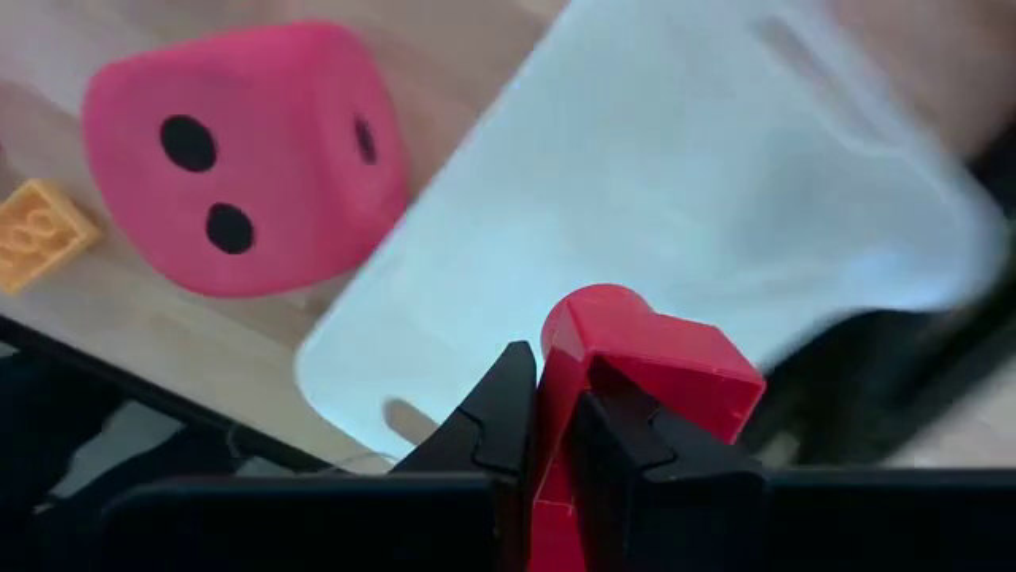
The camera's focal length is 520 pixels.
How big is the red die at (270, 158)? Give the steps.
Physical size ≈ 10.5 cm
Opposite edges: (103, 196), (398, 130)
Size in the image = √((398 − 103)² + (196 − 130)²) = 302 px
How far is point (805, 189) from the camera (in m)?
0.162
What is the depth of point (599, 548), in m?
0.076
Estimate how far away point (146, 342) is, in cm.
29.2
